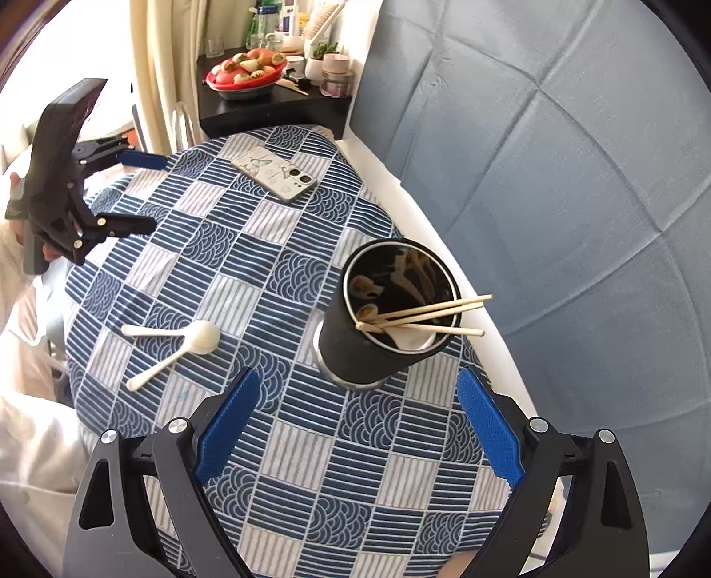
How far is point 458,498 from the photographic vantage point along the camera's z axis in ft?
0.930

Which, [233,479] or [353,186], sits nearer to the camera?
[233,479]

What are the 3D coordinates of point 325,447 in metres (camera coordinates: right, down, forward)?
(-0.034, 0.180, 0.288)

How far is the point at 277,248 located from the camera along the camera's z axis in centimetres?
38.4

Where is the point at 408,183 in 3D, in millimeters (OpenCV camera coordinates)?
(100, -208, 474)

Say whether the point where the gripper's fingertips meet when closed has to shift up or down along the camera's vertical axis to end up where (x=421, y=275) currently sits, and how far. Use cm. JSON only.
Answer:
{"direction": "up", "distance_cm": 5.5}

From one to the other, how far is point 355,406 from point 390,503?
0.466ft

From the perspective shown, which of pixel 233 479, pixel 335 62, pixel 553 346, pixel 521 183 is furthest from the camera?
pixel 335 62

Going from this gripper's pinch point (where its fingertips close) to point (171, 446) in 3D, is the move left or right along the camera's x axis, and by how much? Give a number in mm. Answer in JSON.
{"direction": "left", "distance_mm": 56}

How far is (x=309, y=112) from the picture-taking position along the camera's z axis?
1.682 feet

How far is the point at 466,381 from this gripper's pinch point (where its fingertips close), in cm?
5.2

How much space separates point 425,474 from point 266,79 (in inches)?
28.46

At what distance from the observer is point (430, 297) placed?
25.4cm

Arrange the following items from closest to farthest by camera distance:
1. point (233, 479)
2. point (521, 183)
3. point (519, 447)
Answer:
point (519, 447)
point (233, 479)
point (521, 183)

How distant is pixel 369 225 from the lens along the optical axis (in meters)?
0.439

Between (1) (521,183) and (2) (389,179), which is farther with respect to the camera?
(2) (389,179)

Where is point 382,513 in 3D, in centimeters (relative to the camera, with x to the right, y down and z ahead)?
(3.5, 27.2, 26.1)

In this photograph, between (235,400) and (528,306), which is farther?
(528,306)

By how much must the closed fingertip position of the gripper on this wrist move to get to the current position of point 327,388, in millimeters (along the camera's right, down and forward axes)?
(-34, 77, 191)

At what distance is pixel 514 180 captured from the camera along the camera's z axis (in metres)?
0.280

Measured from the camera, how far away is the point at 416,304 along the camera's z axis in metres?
0.272

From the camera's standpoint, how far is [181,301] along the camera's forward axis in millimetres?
320

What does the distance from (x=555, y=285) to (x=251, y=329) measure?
0.389 meters

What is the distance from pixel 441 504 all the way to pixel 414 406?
154mm

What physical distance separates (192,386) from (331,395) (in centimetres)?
17.5

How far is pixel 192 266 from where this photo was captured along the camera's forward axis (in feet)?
1.125

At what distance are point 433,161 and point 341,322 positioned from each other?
332 millimetres
